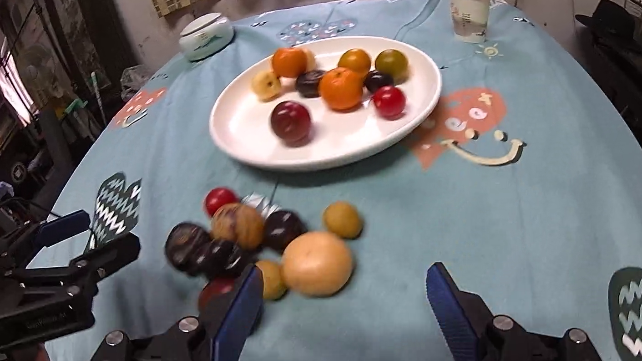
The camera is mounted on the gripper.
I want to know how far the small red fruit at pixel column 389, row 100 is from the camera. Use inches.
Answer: 9.8 in.
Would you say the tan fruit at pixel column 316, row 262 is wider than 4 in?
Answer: Nope.
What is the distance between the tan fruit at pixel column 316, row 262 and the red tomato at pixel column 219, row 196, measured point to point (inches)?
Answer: 4.3 in.
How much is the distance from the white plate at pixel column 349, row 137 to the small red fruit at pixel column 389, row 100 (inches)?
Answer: 2.1 in.
